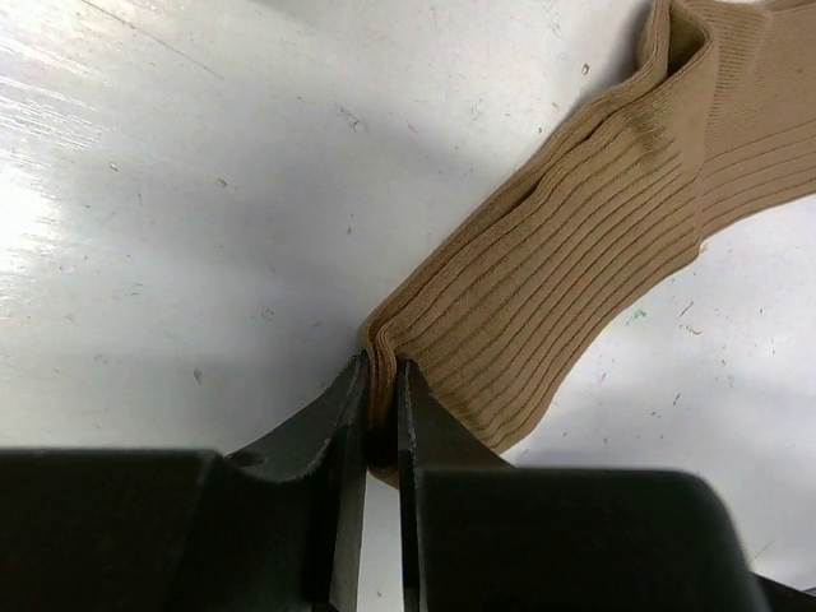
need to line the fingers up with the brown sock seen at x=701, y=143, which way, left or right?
Hmm, right.
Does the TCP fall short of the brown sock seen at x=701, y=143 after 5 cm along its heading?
yep
